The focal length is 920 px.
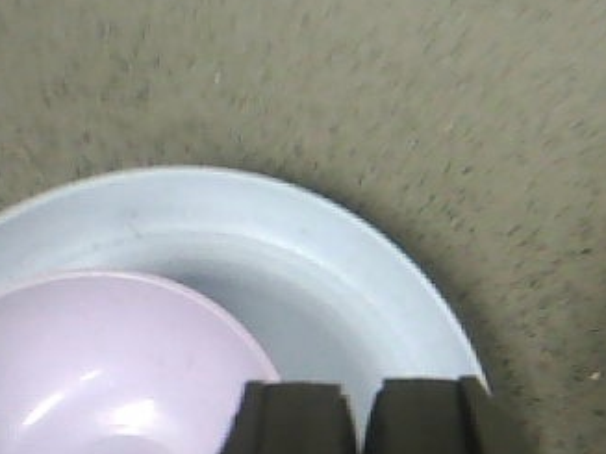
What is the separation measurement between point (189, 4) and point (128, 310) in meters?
0.17

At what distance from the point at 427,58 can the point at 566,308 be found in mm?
126

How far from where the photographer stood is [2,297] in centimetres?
28.9

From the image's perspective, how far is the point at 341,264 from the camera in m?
0.33

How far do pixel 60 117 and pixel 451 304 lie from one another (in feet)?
0.59

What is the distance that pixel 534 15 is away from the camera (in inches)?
15.95

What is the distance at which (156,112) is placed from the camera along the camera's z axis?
39.0cm

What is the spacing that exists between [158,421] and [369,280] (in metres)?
0.09

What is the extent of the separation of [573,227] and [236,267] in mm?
133

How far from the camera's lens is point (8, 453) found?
1.024ft

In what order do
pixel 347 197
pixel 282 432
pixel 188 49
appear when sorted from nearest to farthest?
1. pixel 282 432
2. pixel 347 197
3. pixel 188 49

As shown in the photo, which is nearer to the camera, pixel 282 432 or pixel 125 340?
pixel 282 432

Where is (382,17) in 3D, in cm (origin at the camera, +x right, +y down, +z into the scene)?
(3.6, -9.4, 40.8)

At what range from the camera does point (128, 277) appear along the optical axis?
0.29 metres

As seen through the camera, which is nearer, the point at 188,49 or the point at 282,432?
the point at 282,432

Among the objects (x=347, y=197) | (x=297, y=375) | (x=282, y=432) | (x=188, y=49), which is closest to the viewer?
(x=282, y=432)

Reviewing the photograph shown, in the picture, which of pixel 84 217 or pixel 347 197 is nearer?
pixel 84 217

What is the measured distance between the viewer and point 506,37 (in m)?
0.40

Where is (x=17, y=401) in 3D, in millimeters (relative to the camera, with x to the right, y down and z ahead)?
(-92, 57, 309)

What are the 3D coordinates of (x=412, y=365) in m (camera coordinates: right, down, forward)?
(0.038, 0.049, 0.321)

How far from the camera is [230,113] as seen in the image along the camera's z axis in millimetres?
388

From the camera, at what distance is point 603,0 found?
407 mm
